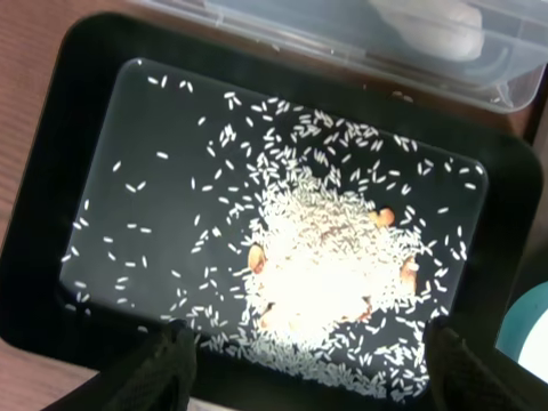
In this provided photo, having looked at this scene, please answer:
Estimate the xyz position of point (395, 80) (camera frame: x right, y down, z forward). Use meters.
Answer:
(0.077, -0.079, 0.229)

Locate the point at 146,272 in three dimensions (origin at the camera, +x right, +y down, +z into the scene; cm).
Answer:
(-8.1, 4.3, 24.4)

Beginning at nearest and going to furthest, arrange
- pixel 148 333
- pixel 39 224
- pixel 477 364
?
pixel 477 364 → pixel 39 224 → pixel 148 333

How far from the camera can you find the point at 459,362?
0.067m

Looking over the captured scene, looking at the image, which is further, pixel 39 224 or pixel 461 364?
pixel 39 224

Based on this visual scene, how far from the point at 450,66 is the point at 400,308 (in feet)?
0.510

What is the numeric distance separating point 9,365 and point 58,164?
0.457 ft

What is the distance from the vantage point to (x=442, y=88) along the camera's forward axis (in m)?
0.228

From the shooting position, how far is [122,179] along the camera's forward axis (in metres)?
0.244

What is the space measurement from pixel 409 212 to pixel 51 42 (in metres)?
0.254

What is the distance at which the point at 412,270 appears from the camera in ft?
0.761

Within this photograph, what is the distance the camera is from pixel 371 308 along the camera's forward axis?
235mm

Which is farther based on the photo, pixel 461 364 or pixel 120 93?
pixel 120 93

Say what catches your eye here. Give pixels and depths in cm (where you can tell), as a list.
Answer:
- clear tub [532,63]
- black tray [53,148]: 21.7 cm

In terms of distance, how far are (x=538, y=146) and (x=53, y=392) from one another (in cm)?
35.5

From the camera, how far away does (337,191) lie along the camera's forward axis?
0.772 ft

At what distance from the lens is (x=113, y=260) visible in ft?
0.805

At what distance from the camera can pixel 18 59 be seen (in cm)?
25.0
